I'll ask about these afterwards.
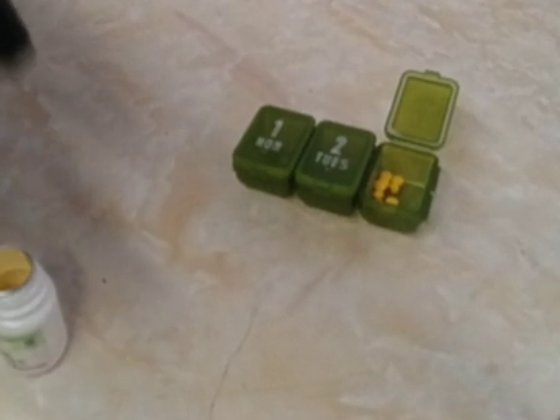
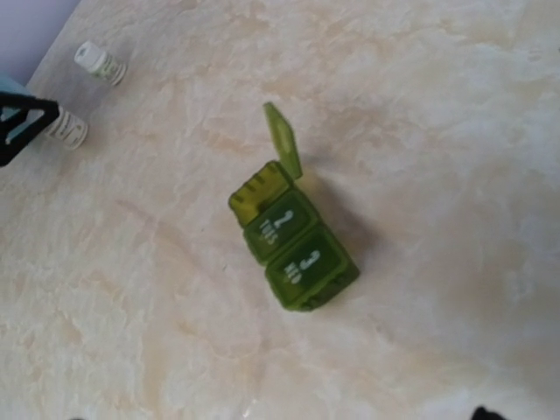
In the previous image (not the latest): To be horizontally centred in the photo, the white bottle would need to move right.
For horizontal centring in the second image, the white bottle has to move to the right.
